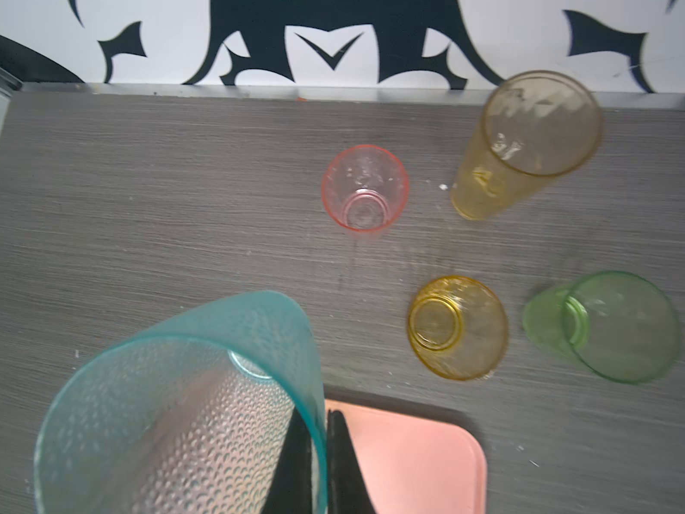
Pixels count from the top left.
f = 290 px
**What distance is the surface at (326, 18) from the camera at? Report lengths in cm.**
Around 33.9 centimeters.

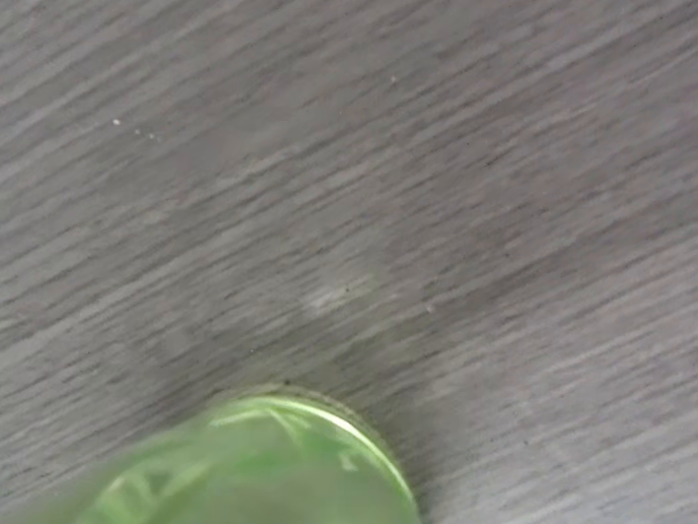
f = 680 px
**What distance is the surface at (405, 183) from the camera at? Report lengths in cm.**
Around 13.6 centimeters.

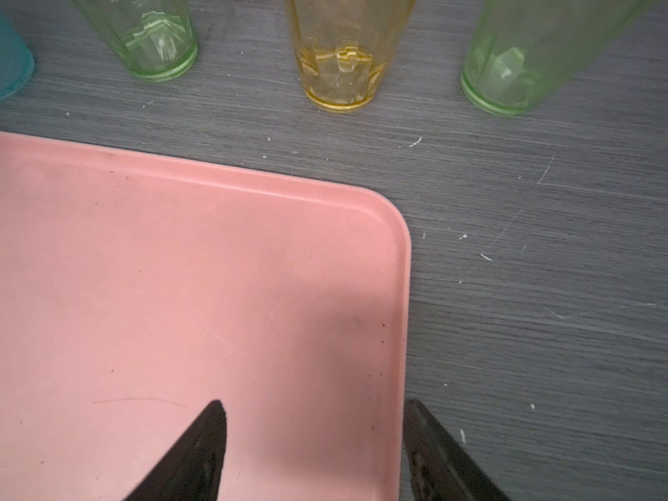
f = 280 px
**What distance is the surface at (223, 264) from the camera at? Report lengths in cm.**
Around 16.8 centimeters.

